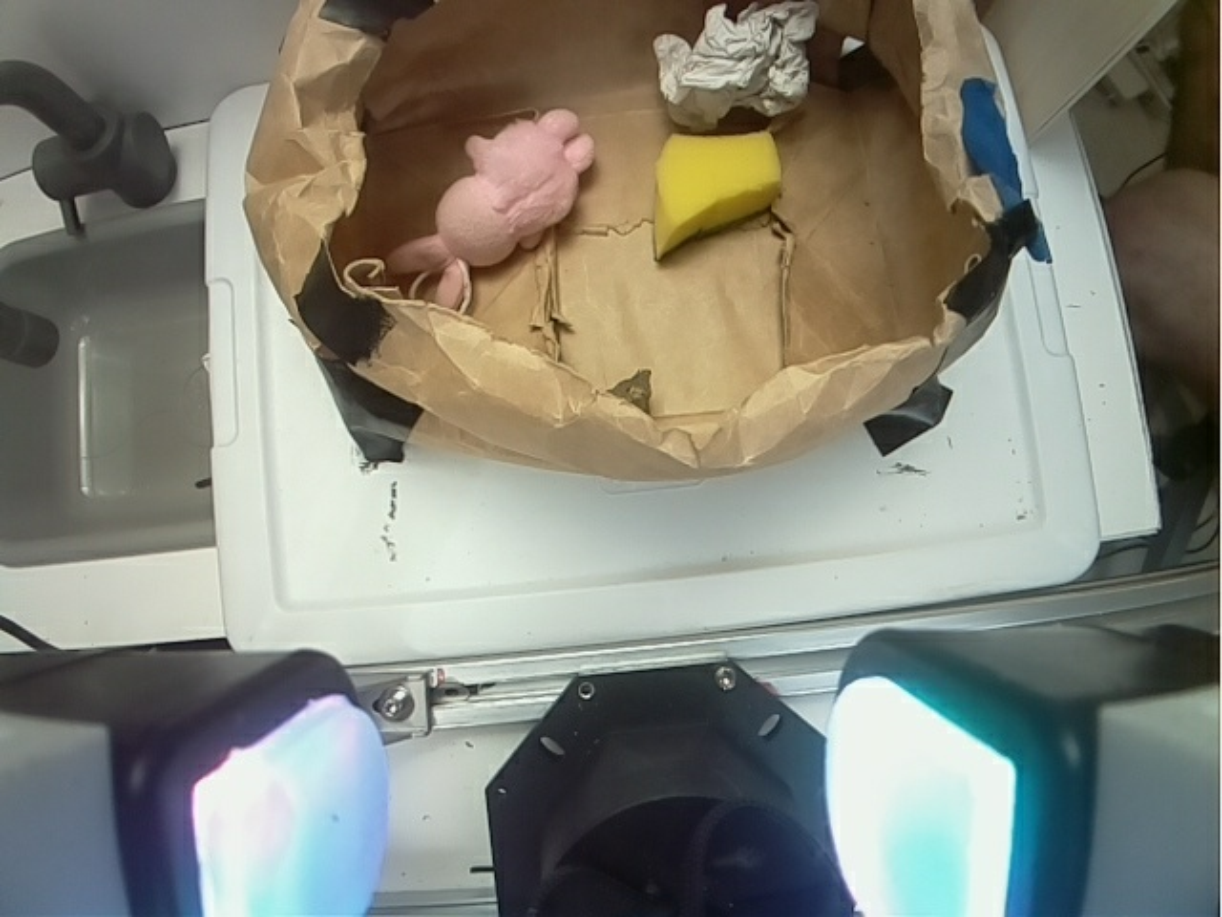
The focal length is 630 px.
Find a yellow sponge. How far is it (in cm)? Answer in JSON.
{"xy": [715, 180], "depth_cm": 26.5}
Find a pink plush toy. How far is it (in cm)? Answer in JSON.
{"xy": [520, 191], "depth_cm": 26.1}
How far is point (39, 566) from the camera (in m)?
0.318
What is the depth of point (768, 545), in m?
0.285
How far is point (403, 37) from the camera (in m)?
0.253
